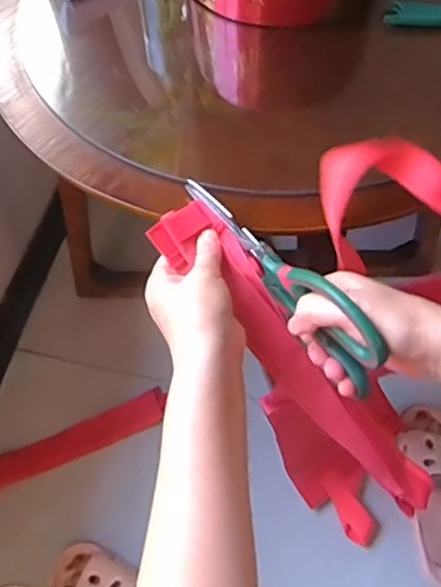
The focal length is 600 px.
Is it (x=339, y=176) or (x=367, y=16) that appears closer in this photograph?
(x=339, y=176)

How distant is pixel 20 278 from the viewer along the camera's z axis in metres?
1.011

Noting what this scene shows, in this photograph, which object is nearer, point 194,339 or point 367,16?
point 194,339

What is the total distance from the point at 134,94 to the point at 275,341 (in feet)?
1.728

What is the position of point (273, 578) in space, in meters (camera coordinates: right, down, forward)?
(0.072, 0.387, 0.901)

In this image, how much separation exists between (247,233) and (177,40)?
1.445ft

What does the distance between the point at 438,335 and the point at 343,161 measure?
0.474 feet

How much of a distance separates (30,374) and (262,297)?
27.57 inches

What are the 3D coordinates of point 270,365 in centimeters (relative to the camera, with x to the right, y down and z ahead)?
(3.6, 5.0, 45.4)

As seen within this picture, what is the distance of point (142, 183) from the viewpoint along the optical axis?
1.584 ft

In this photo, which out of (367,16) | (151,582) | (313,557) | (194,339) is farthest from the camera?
(313,557)

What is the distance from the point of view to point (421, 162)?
435 millimetres

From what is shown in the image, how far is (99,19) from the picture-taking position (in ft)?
2.501

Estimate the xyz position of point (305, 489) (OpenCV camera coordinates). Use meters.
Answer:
(0.122, 0.279, 0.929)

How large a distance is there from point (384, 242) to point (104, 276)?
1.670 ft

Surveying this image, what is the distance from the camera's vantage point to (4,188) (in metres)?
0.886

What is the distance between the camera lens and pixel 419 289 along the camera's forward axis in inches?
19.51

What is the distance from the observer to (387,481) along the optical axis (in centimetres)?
46.5

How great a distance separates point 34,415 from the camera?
1025 millimetres

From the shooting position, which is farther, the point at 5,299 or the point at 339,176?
the point at 5,299

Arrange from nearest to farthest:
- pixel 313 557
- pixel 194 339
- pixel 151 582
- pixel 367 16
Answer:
1. pixel 151 582
2. pixel 194 339
3. pixel 367 16
4. pixel 313 557

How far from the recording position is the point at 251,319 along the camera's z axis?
451mm

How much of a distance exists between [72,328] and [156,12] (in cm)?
59.1
